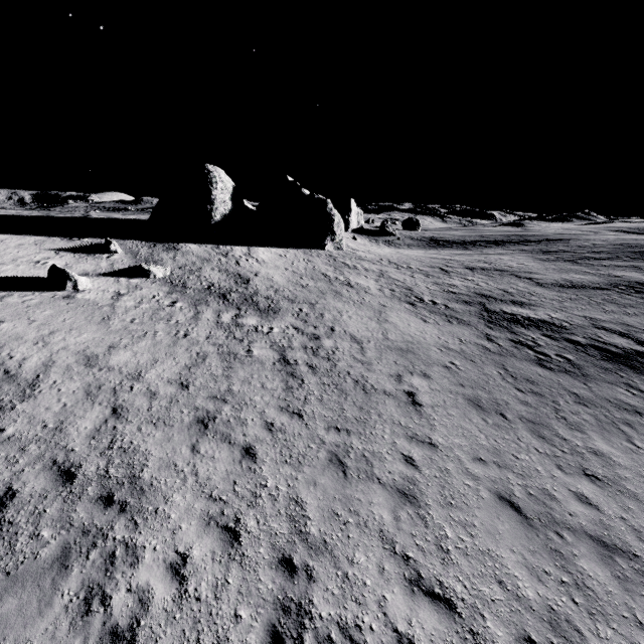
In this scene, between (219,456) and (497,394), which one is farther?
(497,394)

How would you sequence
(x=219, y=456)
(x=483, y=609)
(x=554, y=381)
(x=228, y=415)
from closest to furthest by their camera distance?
(x=483, y=609), (x=219, y=456), (x=228, y=415), (x=554, y=381)

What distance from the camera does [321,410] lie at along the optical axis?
10.7 m

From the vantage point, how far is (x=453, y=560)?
6.34m

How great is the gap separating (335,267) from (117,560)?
26.4m

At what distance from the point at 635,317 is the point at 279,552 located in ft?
83.0

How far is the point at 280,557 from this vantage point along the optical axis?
619 cm

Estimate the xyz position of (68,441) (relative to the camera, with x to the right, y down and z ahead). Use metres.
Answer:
(-6.55, 3.08, 8.33)

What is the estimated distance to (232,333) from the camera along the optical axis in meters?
15.5

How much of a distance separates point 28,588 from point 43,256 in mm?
21015

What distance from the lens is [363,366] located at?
1363cm

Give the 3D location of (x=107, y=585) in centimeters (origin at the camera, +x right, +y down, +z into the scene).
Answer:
(-366, 448, 549)

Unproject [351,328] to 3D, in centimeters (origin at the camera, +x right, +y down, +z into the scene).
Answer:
(161, 35, 1747)

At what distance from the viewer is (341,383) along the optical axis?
12273 millimetres

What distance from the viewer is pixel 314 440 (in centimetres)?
930

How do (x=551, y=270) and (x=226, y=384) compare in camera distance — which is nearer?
(x=226, y=384)

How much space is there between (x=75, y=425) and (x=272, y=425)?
5347 millimetres

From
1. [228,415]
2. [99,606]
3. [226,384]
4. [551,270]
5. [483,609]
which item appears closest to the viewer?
[99,606]

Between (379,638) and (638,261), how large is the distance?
155 feet

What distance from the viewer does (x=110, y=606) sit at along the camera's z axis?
17.1 ft

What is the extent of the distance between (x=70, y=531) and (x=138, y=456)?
2.01m

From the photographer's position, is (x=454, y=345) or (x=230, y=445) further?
(x=454, y=345)

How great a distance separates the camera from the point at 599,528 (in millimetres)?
7129
